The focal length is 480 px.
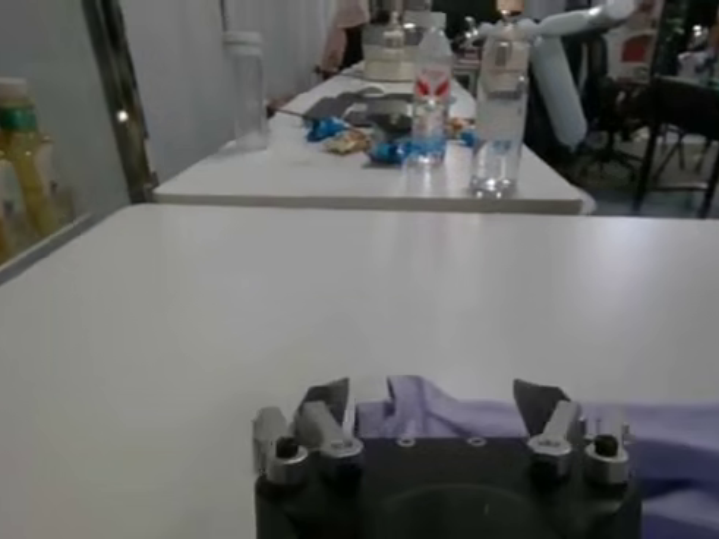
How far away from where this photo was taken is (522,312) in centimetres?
38.7

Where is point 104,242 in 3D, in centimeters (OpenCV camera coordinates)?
(-26.3, -2.8, 52.5)

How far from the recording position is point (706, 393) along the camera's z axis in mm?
291

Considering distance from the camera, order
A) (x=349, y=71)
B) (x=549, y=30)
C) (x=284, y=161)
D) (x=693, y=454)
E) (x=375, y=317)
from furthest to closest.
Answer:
(x=349, y=71) > (x=549, y=30) > (x=284, y=161) > (x=375, y=317) > (x=693, y=454)

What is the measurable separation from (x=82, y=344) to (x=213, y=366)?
0.105 metres

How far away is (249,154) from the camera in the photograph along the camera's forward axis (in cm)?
86.1

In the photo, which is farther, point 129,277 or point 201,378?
point 129,277

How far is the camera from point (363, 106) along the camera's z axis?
1.293 meters

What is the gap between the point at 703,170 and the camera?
3237mm

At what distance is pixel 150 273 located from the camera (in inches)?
18.23

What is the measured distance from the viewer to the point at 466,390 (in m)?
0.306

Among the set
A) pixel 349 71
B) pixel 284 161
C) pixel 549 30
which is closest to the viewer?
pixel 284 161

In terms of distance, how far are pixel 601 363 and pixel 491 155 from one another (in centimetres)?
38.3

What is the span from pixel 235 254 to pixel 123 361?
173mm

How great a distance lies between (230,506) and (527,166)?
0.688 meters

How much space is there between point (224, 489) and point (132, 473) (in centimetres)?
5.2

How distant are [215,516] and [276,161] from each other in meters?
0.646

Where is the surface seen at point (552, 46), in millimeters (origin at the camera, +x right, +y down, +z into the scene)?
(770, -889, 1847)

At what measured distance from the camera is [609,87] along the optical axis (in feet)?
10.295

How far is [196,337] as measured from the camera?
369 mm

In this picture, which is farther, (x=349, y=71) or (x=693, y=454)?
(x=349, y=71)

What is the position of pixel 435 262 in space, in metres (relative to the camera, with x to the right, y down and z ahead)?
(0.076, -0.006, 0.470)

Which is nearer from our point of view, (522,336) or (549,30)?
(522,336)
